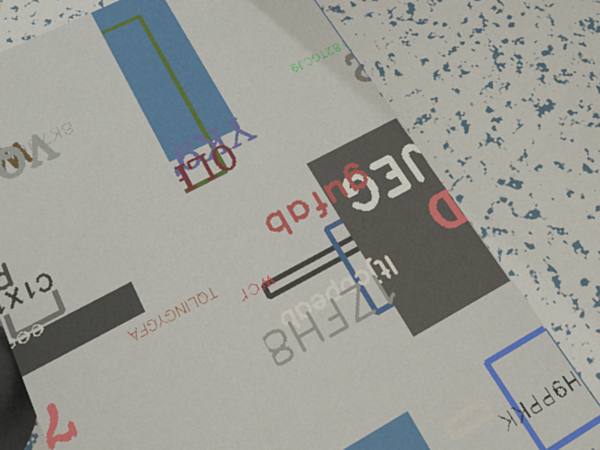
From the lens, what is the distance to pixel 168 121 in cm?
20.8

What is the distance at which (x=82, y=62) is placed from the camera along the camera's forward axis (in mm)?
217

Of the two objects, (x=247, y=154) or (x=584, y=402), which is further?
(x=247, y=154)

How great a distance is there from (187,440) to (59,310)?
0.058 metres

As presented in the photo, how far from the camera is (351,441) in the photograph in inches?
6.68

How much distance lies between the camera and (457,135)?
22.0 centimetres

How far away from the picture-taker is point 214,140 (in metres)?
0.205

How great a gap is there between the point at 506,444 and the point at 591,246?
79 millimetres

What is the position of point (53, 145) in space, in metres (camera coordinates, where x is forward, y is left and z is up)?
(0.205, 0.087, 0.028)

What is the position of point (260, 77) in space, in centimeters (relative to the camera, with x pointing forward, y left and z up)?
(21.3, 1.5, 5.4)

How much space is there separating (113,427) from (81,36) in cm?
14.4

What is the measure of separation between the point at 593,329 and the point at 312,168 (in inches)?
4.27

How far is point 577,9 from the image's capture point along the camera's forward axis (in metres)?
0.238

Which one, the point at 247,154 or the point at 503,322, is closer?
the point at 503,322

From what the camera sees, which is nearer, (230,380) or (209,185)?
(230,380)

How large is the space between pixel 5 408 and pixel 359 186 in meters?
0.128

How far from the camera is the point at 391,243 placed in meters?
0.190

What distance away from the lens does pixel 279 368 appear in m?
0.177

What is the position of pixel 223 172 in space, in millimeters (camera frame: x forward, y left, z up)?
(200, 26, 18)

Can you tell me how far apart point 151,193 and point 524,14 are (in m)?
0.166

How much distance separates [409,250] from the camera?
0.620ft
